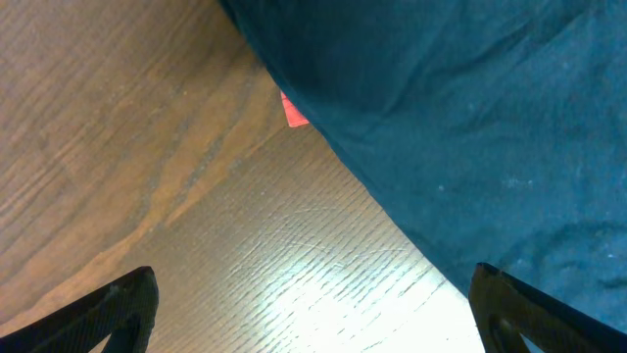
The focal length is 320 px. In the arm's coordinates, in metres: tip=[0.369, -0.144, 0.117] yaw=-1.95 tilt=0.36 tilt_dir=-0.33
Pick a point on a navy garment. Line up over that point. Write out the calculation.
Navy garment: at (460, 93)
Going straight down, the gripper lands at: (314, 213)
Gap right in the picture ≈ 0.093 m
Gap up in the picture ≈ 0.080 m
Picture right, in the arm's axes = (cos(yaw), sin(yaw)) = (cos(-1.95), sin(-1.95)) = (-0.370, -0.929)
Picture up, in the arm's axes = (-sin(yaw), cos(yaw)) = (0.929, -0.370)
Move = gap right × picture right + gap up × picture up = 0.093 × (-0.370, -0.929) + 0.080 × (0.929, -0.370) = (0.040, -0.116) m
Goal = tip + move = (0.369, -0.144) + (0.040, -0.116) = (0.409, -0.260) m
Length of the move = √(0.040² + (-0.116)²) = 0.123 m
Lined up before moving (within 0.02 m)? 0.123 ≥ 0.02, so no
